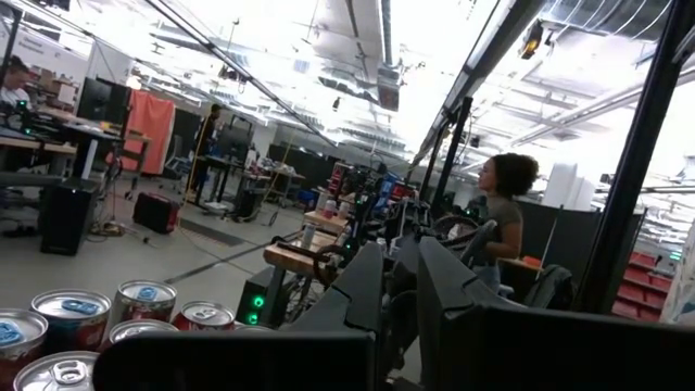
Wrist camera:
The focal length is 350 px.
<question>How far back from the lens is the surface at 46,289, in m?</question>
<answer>Measured from the camera, the surface at 46,289 is 2.352 m away.</answer>
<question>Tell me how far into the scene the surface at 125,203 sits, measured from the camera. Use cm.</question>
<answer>From the viewpoint of this photo, the surface at 125,203 is 473.2 cm away.</answer>
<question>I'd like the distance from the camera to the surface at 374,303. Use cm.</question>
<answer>The surface at 374,303 has a depth from the camera of 6.6 cm.</answer>
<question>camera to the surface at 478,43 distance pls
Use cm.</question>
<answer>The surface at 478,43 has a depth from the camera of 237.5 cm.</answer>
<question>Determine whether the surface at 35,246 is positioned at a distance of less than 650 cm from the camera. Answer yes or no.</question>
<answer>Yes</answer>
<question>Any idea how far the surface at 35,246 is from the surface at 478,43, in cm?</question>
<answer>Measured in 3D, the distance from the surface at 35,246 to the surface at 478,43 is 381.7 cm.</answer>
